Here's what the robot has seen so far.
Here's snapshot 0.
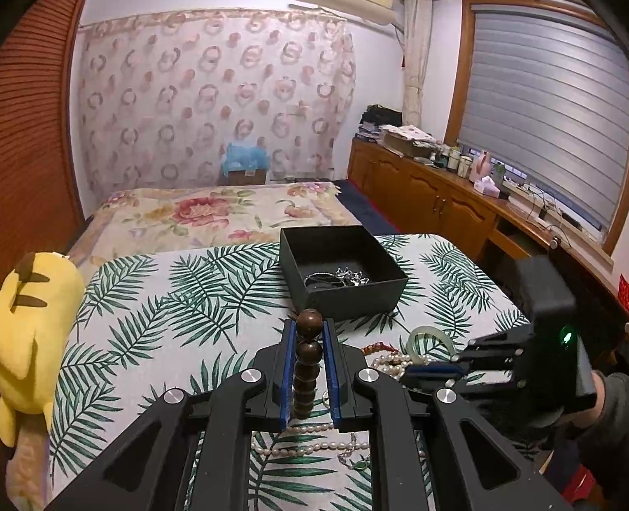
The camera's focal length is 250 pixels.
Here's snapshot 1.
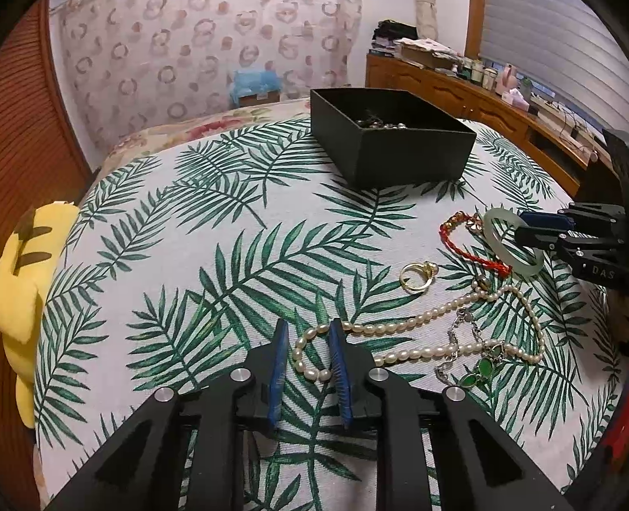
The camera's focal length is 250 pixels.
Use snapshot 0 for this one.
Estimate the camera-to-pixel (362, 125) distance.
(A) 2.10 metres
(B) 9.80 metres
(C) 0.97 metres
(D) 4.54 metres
(A) 2.10 metres
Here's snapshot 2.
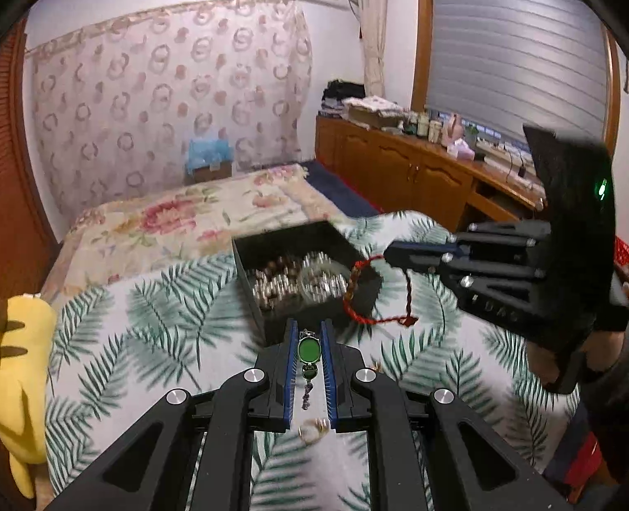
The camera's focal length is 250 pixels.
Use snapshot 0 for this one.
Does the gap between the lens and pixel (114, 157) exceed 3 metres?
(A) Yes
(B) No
(B) No
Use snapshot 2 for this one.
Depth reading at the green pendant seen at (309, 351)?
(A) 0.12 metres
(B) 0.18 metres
(A) 0.12 metres
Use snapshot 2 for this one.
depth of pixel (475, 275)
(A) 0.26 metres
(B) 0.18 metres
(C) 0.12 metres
(C) 0.12 metres
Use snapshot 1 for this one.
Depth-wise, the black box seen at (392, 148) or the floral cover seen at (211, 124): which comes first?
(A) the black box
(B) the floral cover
(A) the black box
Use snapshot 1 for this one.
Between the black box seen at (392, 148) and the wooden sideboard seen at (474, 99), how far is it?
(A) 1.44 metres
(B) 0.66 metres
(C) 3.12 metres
(A) 1.44 metres
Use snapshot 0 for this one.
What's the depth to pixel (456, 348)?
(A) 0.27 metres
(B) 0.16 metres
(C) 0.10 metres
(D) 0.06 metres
(A) 0.27 metres
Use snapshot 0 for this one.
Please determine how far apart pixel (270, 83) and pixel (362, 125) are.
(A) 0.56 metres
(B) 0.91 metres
(B) 0.91 metres
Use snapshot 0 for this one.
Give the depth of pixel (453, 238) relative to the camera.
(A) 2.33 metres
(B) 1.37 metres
(B) 1.37 metres
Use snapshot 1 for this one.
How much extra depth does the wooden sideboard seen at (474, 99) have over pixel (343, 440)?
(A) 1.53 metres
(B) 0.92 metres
(B) 0.92 metres
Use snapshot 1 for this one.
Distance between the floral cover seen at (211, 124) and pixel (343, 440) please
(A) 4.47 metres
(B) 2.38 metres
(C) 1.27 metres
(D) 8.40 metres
(C) 1.27 metres
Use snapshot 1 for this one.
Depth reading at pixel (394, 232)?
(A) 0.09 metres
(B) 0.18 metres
(B) 0.18 metres
